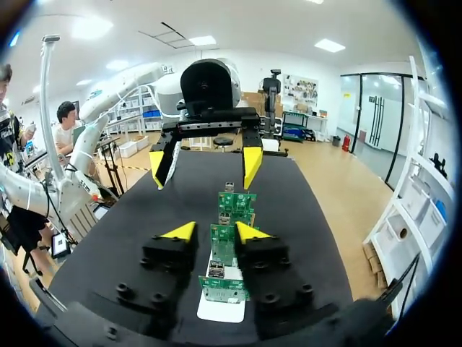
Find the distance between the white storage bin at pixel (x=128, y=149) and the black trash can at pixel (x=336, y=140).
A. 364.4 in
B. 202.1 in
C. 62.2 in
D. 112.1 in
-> B. 202.1 in
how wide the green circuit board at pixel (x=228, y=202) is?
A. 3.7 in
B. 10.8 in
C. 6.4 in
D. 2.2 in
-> D. 2.2 in
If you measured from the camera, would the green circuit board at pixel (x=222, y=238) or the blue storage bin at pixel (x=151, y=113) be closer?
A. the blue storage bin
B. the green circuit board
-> B. the green circuit board
